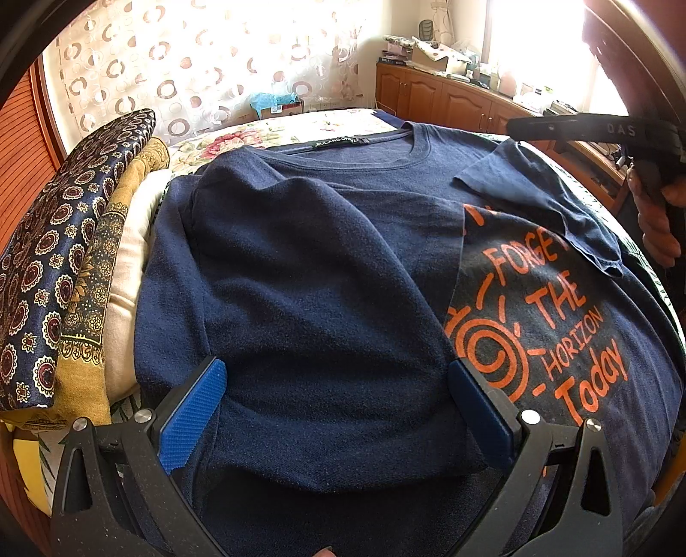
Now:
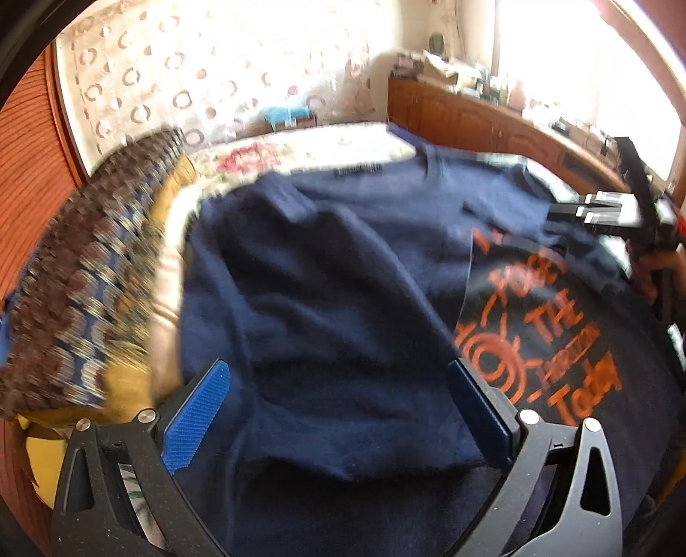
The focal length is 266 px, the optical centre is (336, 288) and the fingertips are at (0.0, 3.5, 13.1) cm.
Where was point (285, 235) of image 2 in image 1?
[255, 212]
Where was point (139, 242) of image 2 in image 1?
[97, 226]
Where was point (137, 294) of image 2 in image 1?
[93, 283]
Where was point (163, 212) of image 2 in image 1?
[128, 195]
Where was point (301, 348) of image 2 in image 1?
[268, 339]
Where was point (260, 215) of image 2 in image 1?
[227, 191]
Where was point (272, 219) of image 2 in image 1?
[240, 196]
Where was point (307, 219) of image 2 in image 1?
[280, 195]
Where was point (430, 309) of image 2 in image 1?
[416, 292]
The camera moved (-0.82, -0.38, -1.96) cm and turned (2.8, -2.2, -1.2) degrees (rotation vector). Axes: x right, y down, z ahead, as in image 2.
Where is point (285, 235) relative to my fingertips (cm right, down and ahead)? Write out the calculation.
In image 1: (255, 212)
Lens distortion: too large to triangulate
Estimated depth ≈ 16.1 cm
Right of the camera = (x − centre x) × depth / focal length = (285 − 336) × 16.1 / 266 = -3.1 cm
Down from the camera = (y − centre y) × depth / focal length = (235 − 288) × 16.1 / 266 = -3.2 cm
Offset = (right, down, depth) − fingertips = (-3.1, -3.2, 16.1) − (0.0, 3.5, 13.1) = (-3.1, -6.7, 3.0) cm
Between the fingers? no
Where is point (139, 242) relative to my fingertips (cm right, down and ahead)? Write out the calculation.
In image 1: (97, 226)
Lens distortion: too large to triangulate
Estimated depth ≈ 12.2 cm
Right of the camera ≈ -11.5 cm
Down from the camera ≈ -2.7 cm
Offset = (right, down, depth) − fingertips = (-11.5, -2.7, 12.2) − (0.0, 3.5, 13.1) = (-11.5, -6.2, -0.9) cm
Between the fingers? no
